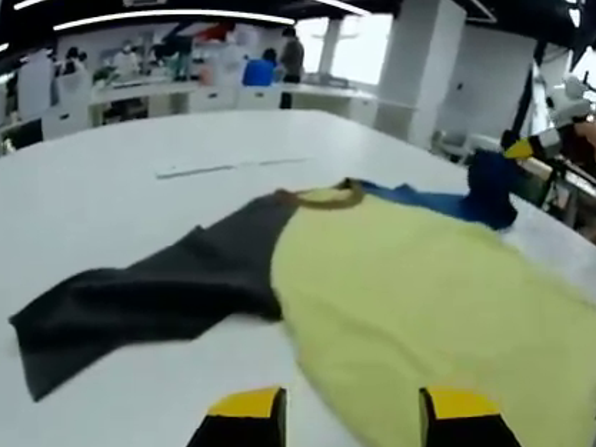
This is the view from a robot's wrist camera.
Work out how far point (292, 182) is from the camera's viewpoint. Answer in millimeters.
464 mm
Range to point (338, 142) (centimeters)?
74.9 cm
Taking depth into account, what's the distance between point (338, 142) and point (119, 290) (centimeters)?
64.9 cm
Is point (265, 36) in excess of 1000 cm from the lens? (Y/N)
N
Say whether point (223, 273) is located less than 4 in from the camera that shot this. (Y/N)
N
